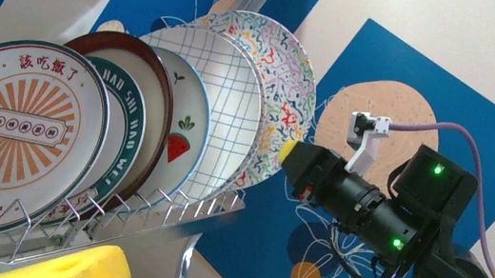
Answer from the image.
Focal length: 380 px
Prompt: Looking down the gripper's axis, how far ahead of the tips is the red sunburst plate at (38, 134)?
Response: Approx. 22.6 cm.

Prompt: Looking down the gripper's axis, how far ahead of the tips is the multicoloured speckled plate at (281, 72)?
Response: Approx. 41.7 cm.

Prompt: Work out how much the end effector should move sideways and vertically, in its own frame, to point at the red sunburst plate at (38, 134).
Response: The alignment correction needed for the red sunburst plate at (38, 134) in gripper coordinates is 24.3 cm left and 8.1 cm down.

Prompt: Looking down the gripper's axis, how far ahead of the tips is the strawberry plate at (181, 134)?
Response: Approx. 31.9 cm.

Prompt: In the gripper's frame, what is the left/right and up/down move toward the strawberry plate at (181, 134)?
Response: To line the gripper up with the strawberry plate at (181, 134) in its own frame, it should move 14.9 cm left and 12.9 cm down.

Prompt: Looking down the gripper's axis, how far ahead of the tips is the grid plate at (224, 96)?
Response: Approx. 38.4 cm.

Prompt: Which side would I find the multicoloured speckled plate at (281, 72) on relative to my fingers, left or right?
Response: Left, I think.

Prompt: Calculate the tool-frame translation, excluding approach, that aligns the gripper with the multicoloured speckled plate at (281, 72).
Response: Move the gripper 3.7 cm left and 8.5 cm down.

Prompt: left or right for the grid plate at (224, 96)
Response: Left, judging by the image.

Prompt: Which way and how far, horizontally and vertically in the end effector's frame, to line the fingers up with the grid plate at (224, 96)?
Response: In gripper coordinates, pointing the fingers straight at the grid plate at (224, 96) calls for a shift of 10.9 cm left and 10.7 cm down.

